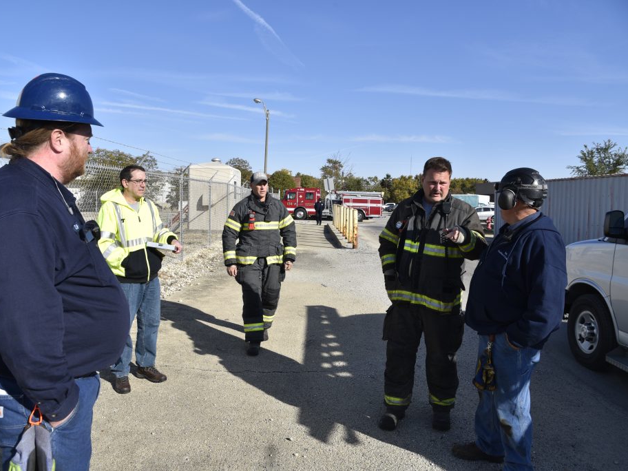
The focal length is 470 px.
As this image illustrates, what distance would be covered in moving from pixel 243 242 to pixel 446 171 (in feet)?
8.56

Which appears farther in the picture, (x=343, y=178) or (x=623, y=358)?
(x=343, y=178)

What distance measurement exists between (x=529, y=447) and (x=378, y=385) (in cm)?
178

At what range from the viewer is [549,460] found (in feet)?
10.8

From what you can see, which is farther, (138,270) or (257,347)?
(257,347)

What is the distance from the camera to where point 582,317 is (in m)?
5.20

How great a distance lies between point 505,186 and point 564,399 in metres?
2.44

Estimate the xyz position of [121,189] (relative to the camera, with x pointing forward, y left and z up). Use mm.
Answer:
(4263, 1785, 425)

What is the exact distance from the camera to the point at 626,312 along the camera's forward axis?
175 inches

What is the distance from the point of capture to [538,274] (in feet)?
8.79

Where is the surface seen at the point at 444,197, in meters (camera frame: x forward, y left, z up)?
(3.70, -1.03, 0.30)

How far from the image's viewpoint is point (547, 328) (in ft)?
8.66

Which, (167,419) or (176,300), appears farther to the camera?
(176,300)

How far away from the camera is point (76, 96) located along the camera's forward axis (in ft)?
6.02

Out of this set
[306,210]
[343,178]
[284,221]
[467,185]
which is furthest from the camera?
[467,185]

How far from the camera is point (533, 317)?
105 inches

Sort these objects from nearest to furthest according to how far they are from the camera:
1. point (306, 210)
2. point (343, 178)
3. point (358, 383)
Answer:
point (358, 383) < point (306, 210) < point (343, 178)

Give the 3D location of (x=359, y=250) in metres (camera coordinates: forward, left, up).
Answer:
(15.19, -1.46, -0.50)

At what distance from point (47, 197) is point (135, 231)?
8.79 feet

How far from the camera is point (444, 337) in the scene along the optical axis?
357cm

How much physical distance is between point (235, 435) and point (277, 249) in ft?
7.85

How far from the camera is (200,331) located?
6039 millimetres

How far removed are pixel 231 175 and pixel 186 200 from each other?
3.38 meters
